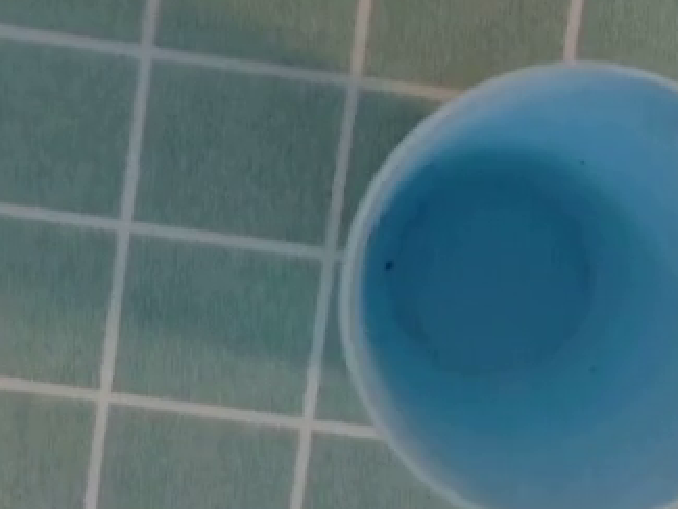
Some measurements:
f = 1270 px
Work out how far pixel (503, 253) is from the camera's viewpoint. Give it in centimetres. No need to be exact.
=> 33
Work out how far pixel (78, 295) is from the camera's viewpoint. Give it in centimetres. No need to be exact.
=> 33
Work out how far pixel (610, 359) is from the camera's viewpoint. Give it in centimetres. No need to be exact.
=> 31
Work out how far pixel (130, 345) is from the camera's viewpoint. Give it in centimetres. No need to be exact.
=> 33
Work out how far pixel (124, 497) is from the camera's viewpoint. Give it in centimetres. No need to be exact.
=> 33
